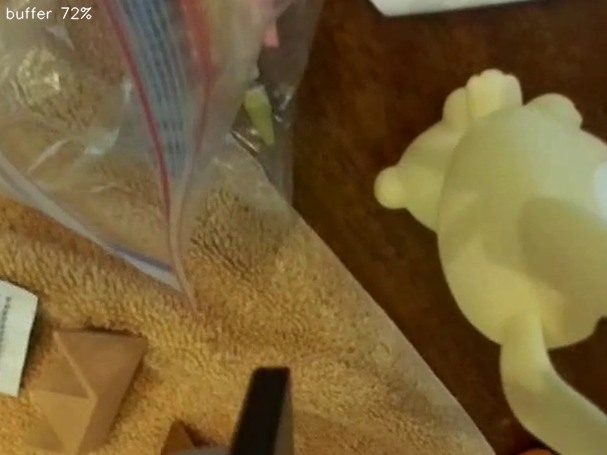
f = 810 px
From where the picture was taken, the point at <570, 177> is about seventeen centimetres away.
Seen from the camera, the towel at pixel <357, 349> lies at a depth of twenty-seven centimetres.
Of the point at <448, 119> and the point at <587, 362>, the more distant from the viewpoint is the point at <587, 362>.
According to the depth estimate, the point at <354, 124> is twenty-six centimetres from the camera.
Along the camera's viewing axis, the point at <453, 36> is twenty-four centimetres out.
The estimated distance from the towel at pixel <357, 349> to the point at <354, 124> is eight centimetres.
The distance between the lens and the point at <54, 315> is twenty-six centimetres.
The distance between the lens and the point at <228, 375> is twenty-seven centimetres.
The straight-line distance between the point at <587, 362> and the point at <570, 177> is fourteen centimetres.
